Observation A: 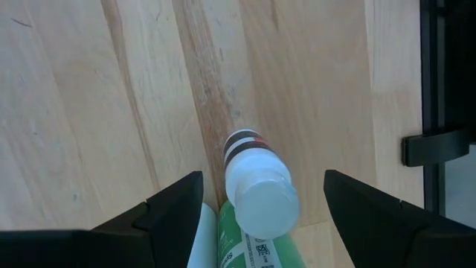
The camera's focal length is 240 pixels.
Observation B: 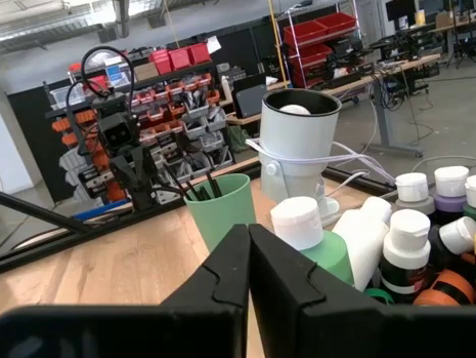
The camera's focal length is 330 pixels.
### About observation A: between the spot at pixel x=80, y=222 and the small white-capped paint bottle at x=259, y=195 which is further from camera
The spot at pixel x=80, y=222.

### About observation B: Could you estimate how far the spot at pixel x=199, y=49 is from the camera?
219.3 centimetres.

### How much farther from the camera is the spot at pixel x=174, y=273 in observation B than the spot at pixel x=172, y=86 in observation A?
30.7 centimetres.

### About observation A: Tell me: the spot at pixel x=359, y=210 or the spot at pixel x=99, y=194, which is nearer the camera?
The spot at pixel x=359, y=210.

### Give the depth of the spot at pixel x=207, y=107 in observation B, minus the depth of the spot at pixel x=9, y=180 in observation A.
205.2 centimetres.

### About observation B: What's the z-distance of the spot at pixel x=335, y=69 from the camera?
275.9 centimetres.

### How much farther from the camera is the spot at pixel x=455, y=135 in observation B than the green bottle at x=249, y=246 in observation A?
293.9 centimetres.

